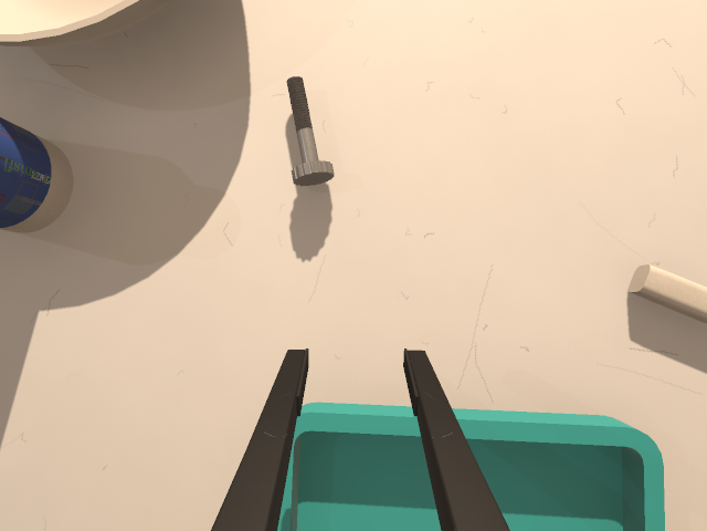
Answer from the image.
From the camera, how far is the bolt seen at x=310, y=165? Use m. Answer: 0.198 metres
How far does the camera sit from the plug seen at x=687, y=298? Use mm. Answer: 190 millimetres
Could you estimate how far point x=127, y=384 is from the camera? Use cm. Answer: 21.4 centimetres
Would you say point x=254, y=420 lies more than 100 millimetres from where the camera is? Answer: yep
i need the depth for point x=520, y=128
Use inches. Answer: 8.4 inches
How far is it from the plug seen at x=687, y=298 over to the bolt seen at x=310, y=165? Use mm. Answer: 170 millimetres
